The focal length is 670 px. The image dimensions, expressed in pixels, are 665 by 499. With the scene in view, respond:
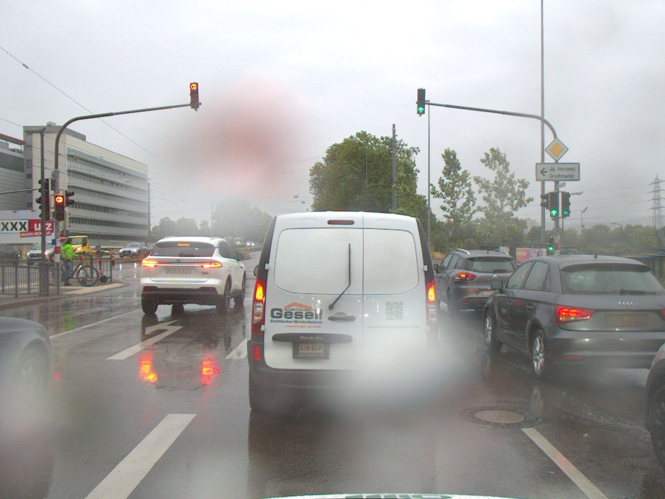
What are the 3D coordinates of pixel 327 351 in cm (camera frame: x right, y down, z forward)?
(-4, 82, 569)

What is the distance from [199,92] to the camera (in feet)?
74.5

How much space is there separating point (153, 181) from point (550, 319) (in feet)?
31.1

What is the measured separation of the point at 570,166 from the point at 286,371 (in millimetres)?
19477

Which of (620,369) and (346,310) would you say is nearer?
(346,310)

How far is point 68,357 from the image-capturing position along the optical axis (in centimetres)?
2328

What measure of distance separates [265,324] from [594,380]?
3.77 meters

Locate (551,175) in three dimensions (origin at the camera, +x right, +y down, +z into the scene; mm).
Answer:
(7531, -2422, 22776)

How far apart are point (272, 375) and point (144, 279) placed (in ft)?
30.7

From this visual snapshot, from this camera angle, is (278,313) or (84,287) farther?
(84,287)

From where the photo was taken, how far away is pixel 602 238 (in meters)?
22.6

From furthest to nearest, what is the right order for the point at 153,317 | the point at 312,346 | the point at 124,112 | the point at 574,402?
1. the point at 124,112
2. the point at 153,317
3. the point at 574,402
4. the point at 312,346

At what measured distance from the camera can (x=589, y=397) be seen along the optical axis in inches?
276

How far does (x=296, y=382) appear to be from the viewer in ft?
18.7

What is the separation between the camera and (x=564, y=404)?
23.4ft

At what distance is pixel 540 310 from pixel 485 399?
6.88ft

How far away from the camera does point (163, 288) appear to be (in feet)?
46.7

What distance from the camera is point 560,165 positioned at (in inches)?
898

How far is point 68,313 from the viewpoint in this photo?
23878 mm

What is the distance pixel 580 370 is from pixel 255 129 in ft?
14.4

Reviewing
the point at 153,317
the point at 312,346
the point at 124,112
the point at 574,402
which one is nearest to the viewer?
the point at 312,346

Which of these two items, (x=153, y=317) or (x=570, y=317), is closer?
(x=570, y=317)

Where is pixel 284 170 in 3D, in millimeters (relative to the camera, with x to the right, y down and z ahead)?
(-407, -642, 5758)
